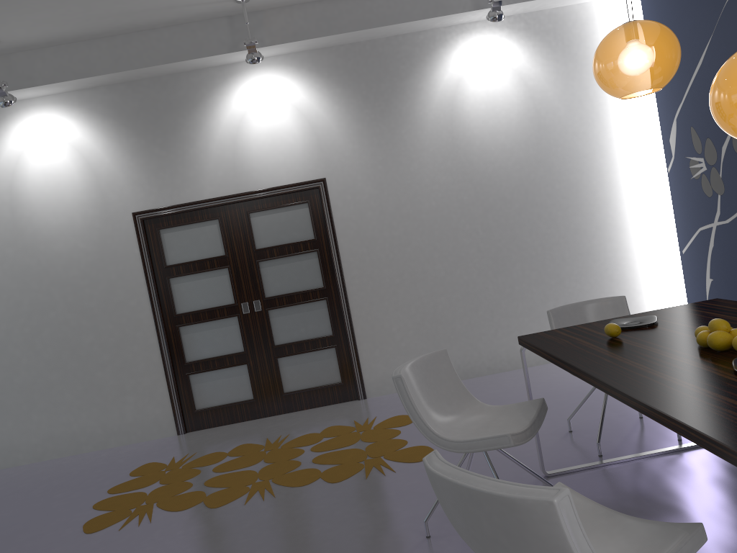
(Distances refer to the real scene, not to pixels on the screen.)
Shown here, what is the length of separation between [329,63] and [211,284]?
226cm

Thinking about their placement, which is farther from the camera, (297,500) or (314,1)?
(314,1)

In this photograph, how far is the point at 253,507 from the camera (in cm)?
381

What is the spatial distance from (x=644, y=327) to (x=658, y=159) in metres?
3.40

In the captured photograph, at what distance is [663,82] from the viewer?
2708mm

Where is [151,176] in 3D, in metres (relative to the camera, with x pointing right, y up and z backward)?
(-1.94, 0.90, -5.71)

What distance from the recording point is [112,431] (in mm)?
5811

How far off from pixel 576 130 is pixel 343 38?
7.43 feet

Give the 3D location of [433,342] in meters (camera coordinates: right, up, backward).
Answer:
(0.60, -0.61, -5.90)

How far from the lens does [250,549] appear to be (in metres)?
3.26

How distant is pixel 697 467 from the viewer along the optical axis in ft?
10.7

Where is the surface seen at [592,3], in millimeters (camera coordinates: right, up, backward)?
(2040, 2485, -5807)

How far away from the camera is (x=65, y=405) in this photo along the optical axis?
5.78 m

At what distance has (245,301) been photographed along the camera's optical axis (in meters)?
5.83

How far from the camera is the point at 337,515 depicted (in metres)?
3.48

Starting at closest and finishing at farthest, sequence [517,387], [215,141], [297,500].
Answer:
[297,500], [517,387], [215,141]

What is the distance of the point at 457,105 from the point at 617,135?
4.94 ft

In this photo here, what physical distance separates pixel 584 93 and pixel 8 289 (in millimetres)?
5503

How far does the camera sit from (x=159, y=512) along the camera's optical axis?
4011 millimetres

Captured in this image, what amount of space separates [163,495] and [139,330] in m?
1.90

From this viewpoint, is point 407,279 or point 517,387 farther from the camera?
point 407,279

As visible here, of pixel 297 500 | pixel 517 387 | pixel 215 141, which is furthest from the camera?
pixel 215 141

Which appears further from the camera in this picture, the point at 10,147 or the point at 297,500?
the point at 10,147
